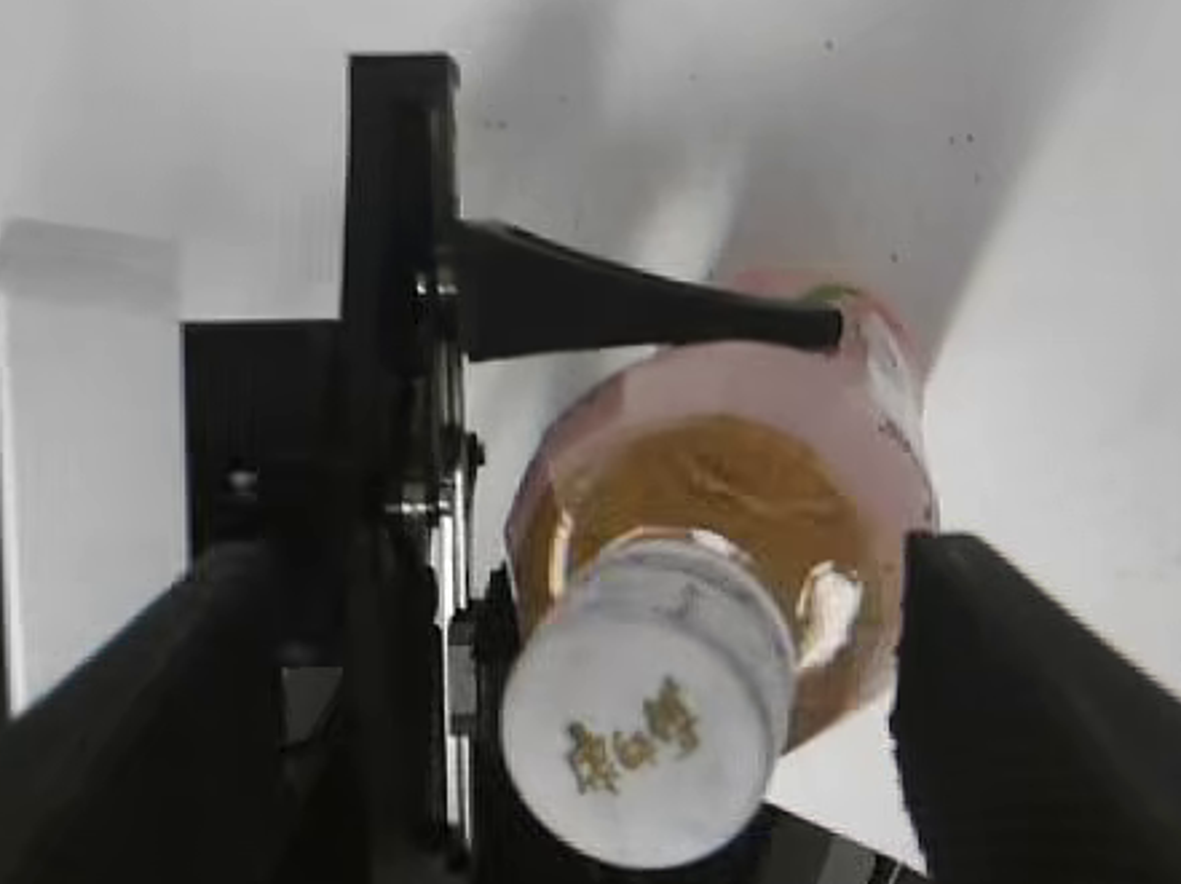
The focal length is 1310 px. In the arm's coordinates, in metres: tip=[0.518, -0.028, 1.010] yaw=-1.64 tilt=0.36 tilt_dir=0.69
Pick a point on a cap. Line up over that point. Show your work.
Cap: at (646, 740)
Where the gripper would land: (631, 577)
Offset right in the picture ≈ 0.003 m
Offset up in the picture ≈ -0.015 m
Picture right, in the arm's axes = (cos(yaw), sin(yaw)) = (cos(-1.64), sin(-1.64)) = (-0.069, -0.998)
Picture up, in the arm's axes = (-sin(yaw), cos(yaw)) = (0.998, -0.069)
Move = offset right × picture right + offset up × picture up = 0.003 × (-0.069, -0.998) + (-0.015) × (0.998, -0.069) = (-0.015, -0.002) m
New position = tip + move = (0.518, -0.028) + (-0.015, -0.002) = (0.503, -0.030) m
Length of the move = √((-0.015)² + (-0.002)²) = 0.015 m
Lined up already (within 0.02 m)? 0.015 < 0.02, so yes
